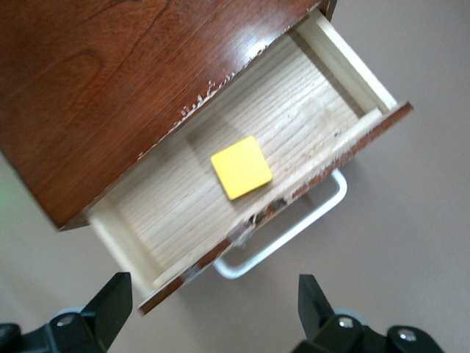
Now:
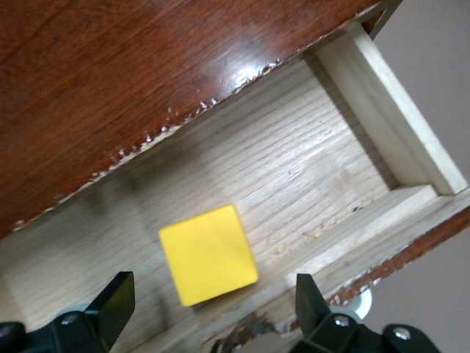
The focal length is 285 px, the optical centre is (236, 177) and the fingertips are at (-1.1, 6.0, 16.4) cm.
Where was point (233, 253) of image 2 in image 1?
[256, 163]
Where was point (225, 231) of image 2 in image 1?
[250, 151]
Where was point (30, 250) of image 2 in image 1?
[130, 188]
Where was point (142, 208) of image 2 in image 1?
[195, 152]
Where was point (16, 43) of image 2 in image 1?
[121, 59]
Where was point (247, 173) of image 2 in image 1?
[260, 120]
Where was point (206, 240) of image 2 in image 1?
[239, 158]
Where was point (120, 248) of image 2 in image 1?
[185, 180]
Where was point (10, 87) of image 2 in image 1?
[123, 84]
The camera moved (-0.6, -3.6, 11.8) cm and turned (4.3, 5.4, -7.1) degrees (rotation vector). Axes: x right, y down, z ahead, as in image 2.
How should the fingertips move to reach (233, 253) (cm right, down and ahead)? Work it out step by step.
Match in image 1: (256, 163)
Lens distortion: small
With the camera's turn undone = (256, 163) rotated by (-4.3, -5.4, 7.1) degrees = (229, 185)
Shift in y = 185 - 253 = -68 px
Pixels from centre = 185 - 177 = 8 px
Depth = (focal length × move down - pixels from centre × move ahead) / shift = (285 × (-3.6) - 8 × 11.8) / (-68) = (-1026 - 94.4) / (-68) = -1120.4 / (-68) = 16.5 cm
Right of the camera = (x - centre x) × depth / focal length = (233 - 236) × 16.5 / 285 = -0.2 cm
Down from the camera = (y - centre y) × depth / focal length = (253 - 177) × 16.5 / 285 = 4.4 cm
Offset = (right, down, depth) - fingertips = (-0.2, 4.4, 16.5) - (-1.1, 6.0, 16.4) = (0.9, -1.6, 0.1) cm
If I closed now, would that point be between the fingertips? maybe
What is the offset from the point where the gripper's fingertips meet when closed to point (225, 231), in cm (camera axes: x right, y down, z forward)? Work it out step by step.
Match in image 1: (250, 151)
Lens distortion: small
With the camera's turn undone = (250, 151) rotated by (-4.3, -5.4, 7.1) degrees = (225, 173)
Shift in y = 173 - 231 = -58 px
Pixels from centre = 173 - 177 = -4 px
Depth = (focal length × move down - pixels from centre × move ahead) / shift = (285 × (-3.6) - (-4) × 11.8) / (-58) = (-1026 - (-47.2)) / (-58) = -978.8 / (-58) = 16.9 cm
Right of the camera = (x - centre x) × depth / focal length = (225 - 236) × 16.9 / 285 = -0.7 cm
Down from the camera = (y - centre y) × depth / focal length = (231 - 177) × 16.9 / 285 = 3.2 cm
Offset = (right, down, depth) - fingertips = (-0.7, 3.2, 16.9) - (-1.1, 6.0, 16.4) = (0.4, -2.8, 0.5) cm
If I closed now, would that point be between the fingertips? no
